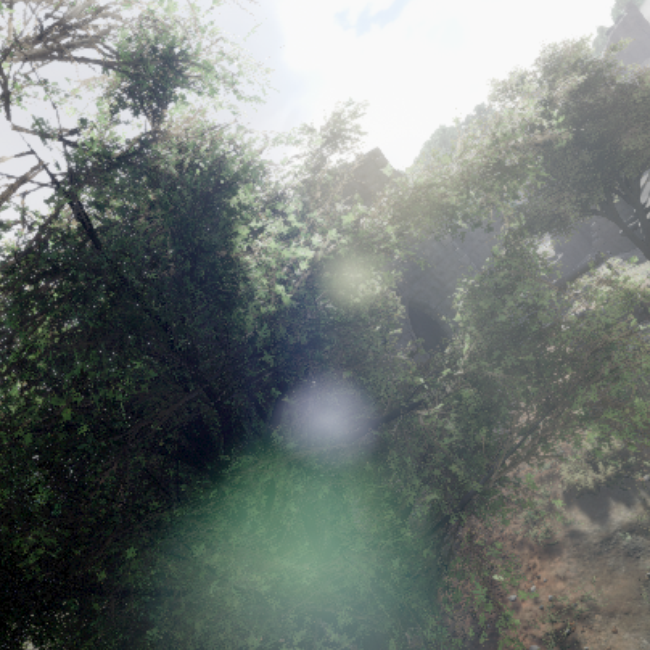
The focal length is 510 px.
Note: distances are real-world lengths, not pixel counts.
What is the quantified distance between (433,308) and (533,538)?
12762 millimetres

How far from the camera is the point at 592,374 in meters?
3.08

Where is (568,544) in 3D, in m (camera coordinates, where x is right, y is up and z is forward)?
(3.53, -3.18, 7.24)

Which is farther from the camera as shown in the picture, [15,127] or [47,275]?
[47,275]

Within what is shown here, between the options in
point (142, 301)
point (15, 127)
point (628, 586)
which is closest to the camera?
point (15, 127)

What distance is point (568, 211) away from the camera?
15.4 meters

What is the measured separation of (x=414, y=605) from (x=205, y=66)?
3.30 metres

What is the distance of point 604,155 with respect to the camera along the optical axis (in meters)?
13.9

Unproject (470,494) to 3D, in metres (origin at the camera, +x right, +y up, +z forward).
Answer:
(1.00, -1.17, 3.47)

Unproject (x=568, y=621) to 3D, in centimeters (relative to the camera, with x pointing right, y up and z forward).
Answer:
(300, -365, 611)

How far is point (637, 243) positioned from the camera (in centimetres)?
1567

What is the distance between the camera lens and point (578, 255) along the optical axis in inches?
1241

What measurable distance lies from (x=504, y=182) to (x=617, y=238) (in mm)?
26978

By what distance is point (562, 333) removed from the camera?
3478mm

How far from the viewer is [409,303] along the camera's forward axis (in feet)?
64.0

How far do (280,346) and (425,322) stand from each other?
2183 centimetres

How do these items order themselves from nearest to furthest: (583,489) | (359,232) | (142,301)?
(142,301) < (359,232) < (583,489)

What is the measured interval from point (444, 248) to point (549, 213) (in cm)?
661

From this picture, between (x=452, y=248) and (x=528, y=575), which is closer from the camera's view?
(x=528, y=575)

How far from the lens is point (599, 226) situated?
27.1 metres

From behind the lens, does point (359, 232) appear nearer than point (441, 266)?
Yes

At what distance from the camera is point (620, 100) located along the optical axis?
14.6 meters

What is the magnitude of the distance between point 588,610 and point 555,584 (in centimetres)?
59
